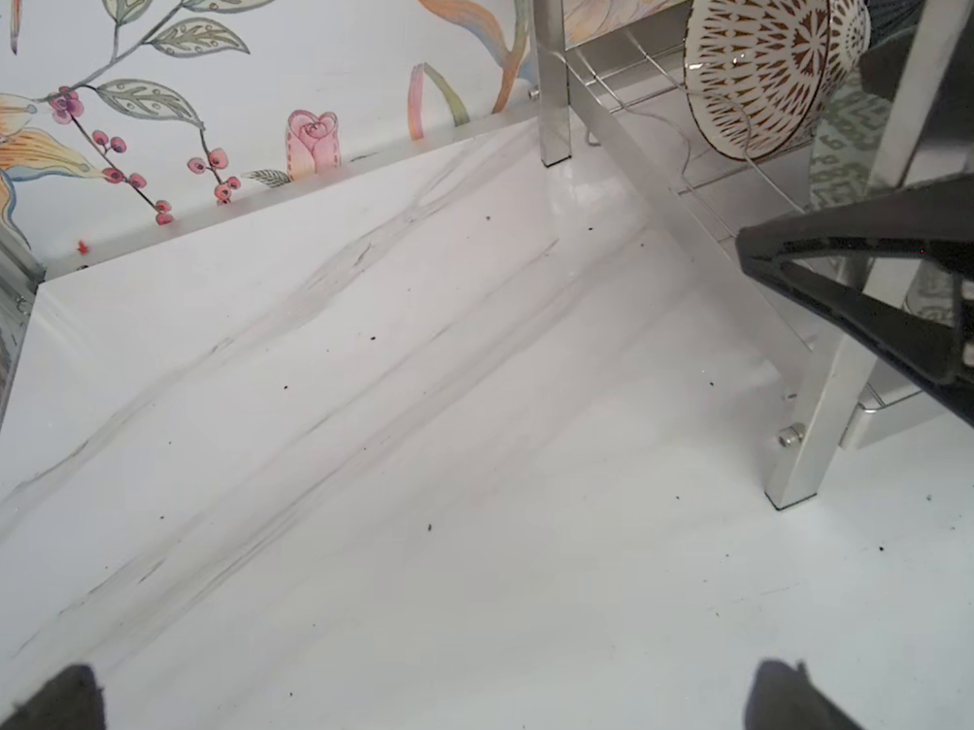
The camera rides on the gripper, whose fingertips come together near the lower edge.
If we only count the gripper's forward direction, how far is the brown-and-white bowl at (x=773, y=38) from the fingertips? [m]
Only counting the approach direction, the brown-and-white bowl is forward of the fingertip plane by 0.331 m.
Relative to the hand, does the brown-and-white bowl fall on the left or right?
Relative to the gripper, the brown-and-white bowl is on the right.
In the end effector's frame, where vertically is the brown-and-white bowl compared with the gripper's line of pointing? [m]
Aligning the fingers with the brown-and-white bowl, as seen in the wrist camera, takes a vertical move of 0.061 m up.
